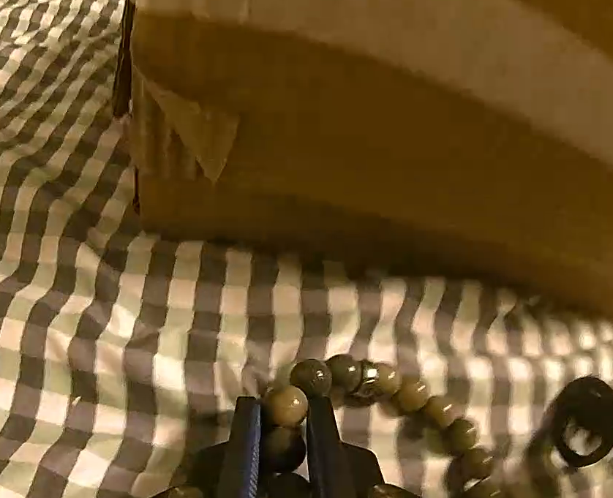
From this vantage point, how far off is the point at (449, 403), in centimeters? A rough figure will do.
14 cm
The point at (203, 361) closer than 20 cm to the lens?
Yes
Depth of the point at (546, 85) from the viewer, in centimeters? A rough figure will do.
11 cm
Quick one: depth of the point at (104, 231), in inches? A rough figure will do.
6 in
